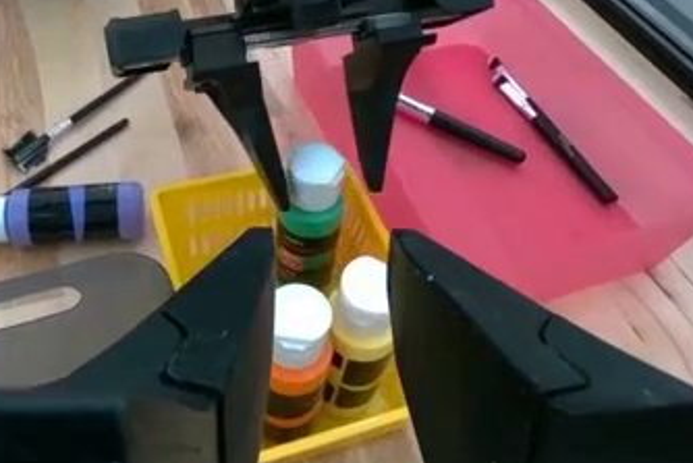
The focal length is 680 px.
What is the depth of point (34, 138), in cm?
45.9
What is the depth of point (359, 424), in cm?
28.3
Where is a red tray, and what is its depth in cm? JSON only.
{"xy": [515, 216], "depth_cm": 44.1}
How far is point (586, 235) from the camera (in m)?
0.432
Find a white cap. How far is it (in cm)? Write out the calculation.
Pixel: (303, 316)
Endpoints: (302, 285), (302, 366)
Size in the image = 366 - 285 = 81 px
Physical size ≈ 3.1 cm
Depth = focal length × physical size / size in the image = 680 × 3.1 / 81 = 26.0 cm
